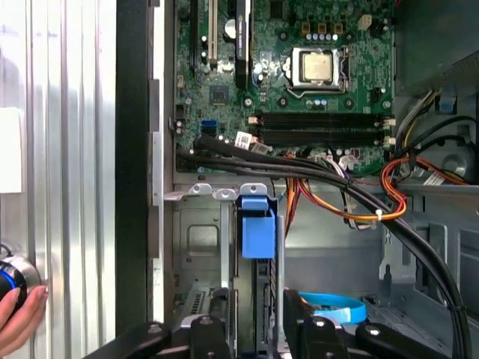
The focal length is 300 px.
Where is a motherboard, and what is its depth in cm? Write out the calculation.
Location: (280, 76)
Edges: (176, 87), (392, 87)
Apparent size = 392 - 176 = 216 px
Physical size: about 24.5 cm
Distance from the camera = focal length * physical size / apparent size = 300 * 24.5 / 216 = 34.0 cm
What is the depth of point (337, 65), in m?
0.330
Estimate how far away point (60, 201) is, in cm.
34.2
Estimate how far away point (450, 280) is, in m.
0.220
